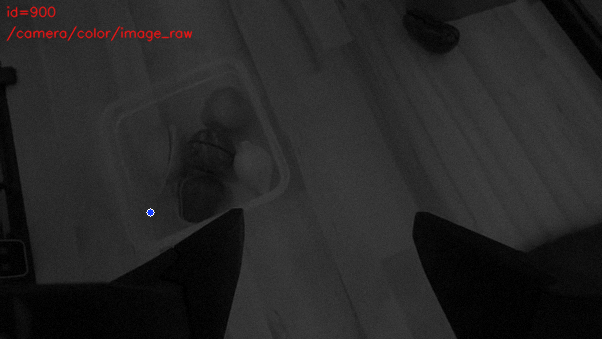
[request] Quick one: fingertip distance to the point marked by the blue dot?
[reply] About 0.322 m.
